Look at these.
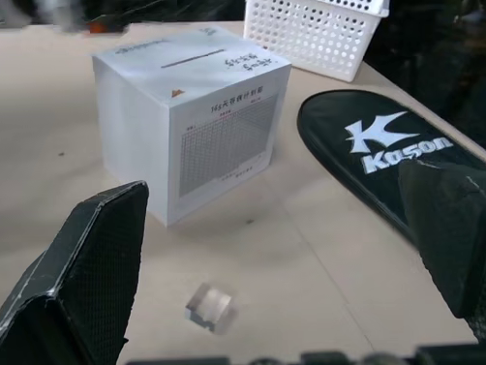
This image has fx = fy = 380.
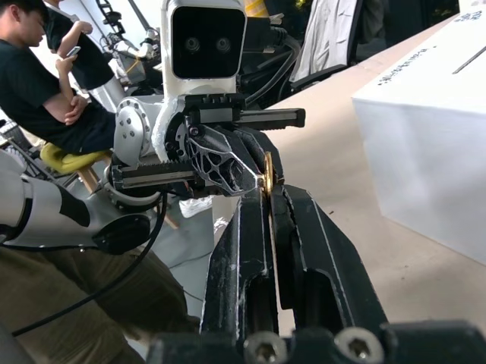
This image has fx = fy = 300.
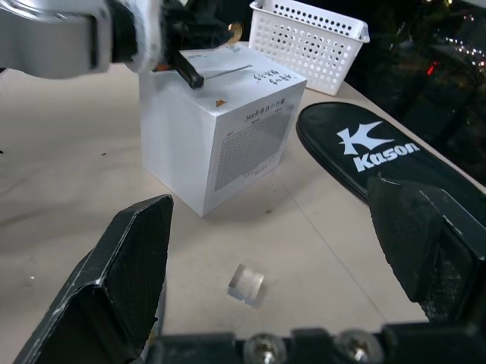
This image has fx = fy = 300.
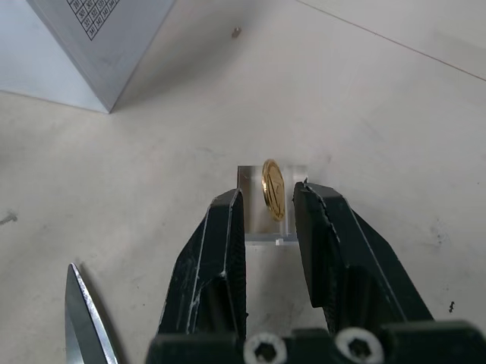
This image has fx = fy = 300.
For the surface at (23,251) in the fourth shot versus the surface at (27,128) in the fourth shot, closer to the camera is the surface at (23,251) in the fourth shot.
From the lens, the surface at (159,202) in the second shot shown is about 38.4 centimetres away.
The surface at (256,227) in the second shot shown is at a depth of 7.0 centimetres.
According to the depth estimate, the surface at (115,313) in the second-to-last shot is 6.3 centimetres from the camera.
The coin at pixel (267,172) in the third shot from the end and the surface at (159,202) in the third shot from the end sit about 31.0 centimetres from each other.
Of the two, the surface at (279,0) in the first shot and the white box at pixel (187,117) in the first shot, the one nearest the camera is the white box at pixel (187,117) in the first shot.
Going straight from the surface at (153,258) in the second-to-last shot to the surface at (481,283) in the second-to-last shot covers 7.6 centimetres.
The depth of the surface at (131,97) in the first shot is 32.9 centimetres.
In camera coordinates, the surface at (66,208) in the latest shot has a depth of 12.9 centimetres.
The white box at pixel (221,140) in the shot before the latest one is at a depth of 29.4 centimetres.
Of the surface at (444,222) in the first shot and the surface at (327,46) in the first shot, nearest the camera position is the surface at (444,222) in the first shot.
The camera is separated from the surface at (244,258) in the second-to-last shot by 33.7 centimetres.
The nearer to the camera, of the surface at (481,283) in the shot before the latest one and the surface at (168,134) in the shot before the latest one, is the surface at (481,283) in the shot before the latest one.
